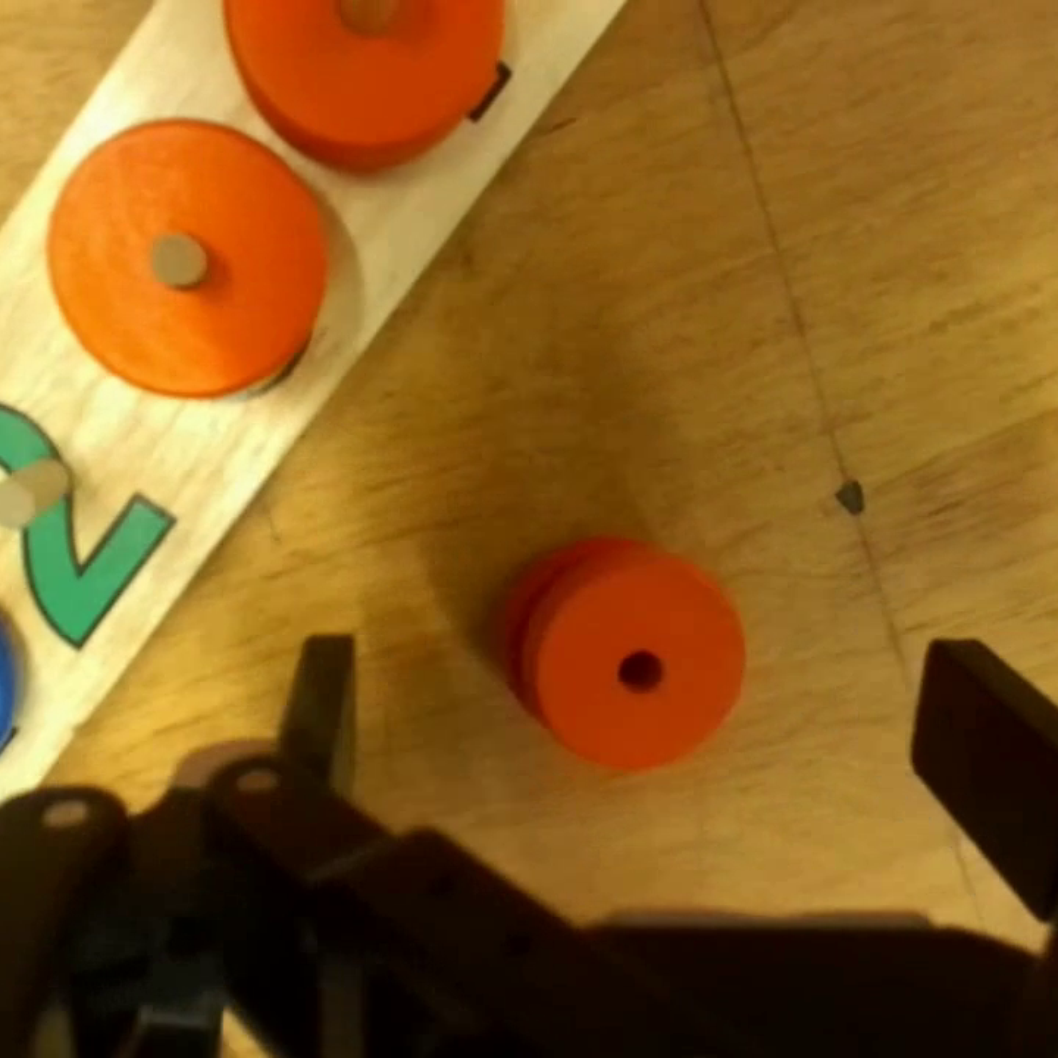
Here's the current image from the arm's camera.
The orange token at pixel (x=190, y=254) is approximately 36 millimeters in width.
